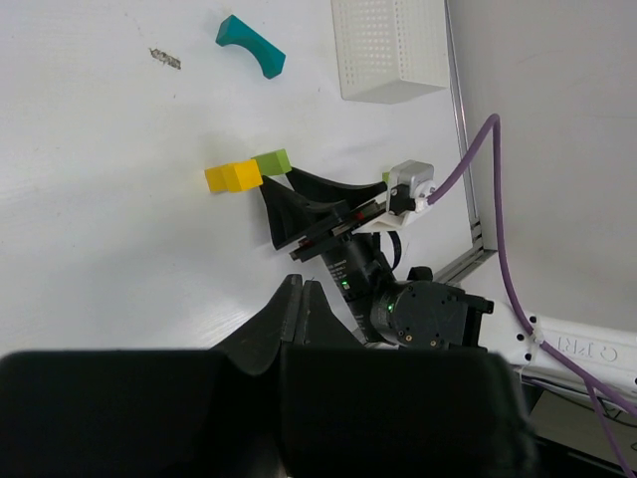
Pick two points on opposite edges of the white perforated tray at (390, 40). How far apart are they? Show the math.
Actual size ~ 15.2 cm
Edge pixels: (337, 51), (446, 51)
Apparent size = 446 - 337 = 109 px
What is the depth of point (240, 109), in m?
0.442
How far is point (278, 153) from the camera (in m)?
0.418
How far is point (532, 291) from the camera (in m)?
0.858
